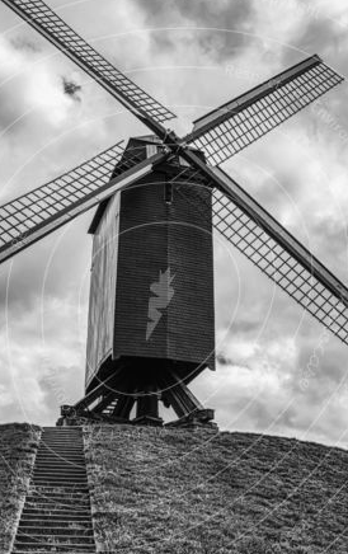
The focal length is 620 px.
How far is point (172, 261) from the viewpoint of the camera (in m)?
21.8

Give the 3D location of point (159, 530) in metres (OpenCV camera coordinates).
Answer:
(-0.31, 5.34, 12.68)

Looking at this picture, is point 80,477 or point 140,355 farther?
point 140,355

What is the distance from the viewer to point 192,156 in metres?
22.4

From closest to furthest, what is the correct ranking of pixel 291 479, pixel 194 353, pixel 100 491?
pixel 100 491, pixel 291 479, pixel 194 353

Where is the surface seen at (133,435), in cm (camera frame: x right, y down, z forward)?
(-132, 519, 1999)

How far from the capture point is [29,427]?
67.3 ft

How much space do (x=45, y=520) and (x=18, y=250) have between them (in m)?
7.82

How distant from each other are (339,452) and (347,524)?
6.31m

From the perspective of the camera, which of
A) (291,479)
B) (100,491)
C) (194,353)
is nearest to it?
(100,491)

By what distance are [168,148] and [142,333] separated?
21.8ft

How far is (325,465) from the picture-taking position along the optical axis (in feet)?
63.4

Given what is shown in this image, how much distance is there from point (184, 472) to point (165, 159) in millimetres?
10930

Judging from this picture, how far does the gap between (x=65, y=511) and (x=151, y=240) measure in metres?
10.9

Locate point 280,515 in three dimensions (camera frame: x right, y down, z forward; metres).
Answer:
(2.60, 5.83, 14.82)

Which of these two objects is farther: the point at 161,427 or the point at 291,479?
the point at 161,427

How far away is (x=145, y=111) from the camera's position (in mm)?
22882

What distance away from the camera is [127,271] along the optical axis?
851 inches

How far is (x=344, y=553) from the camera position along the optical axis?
42.7ft

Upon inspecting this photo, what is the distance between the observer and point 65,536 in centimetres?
1184

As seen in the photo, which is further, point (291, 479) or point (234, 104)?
point (234, 104)

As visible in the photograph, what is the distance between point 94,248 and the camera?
90.1ft

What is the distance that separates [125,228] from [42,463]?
8.87 m
